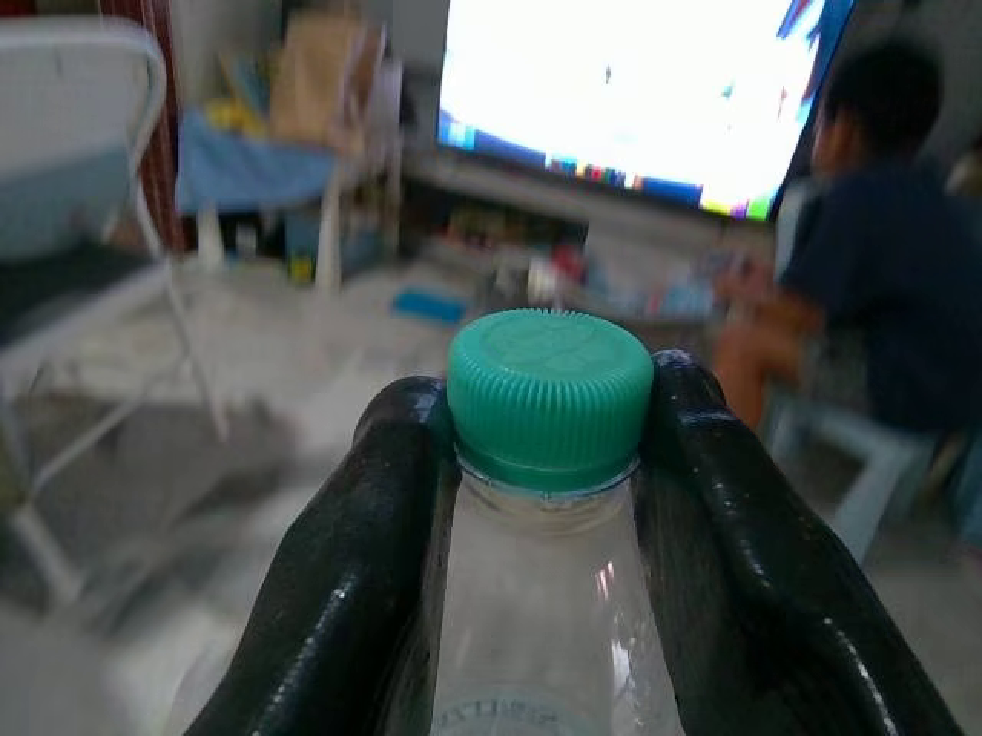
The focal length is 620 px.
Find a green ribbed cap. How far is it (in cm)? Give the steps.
Location: (547, 462)
Endpoints: (447, 395), (646, 408)
Span in the image = sqrt((646 - 447)**2 + (408 - 395)**2) = 199 px
True span ~ 2.7 cm
Distance from the camera = focal length * true span / span in the image = 620 * 2.7 / 199 = 8.4 cm
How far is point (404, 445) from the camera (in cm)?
7.2
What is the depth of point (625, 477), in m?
0.09
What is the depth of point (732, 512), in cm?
6.3
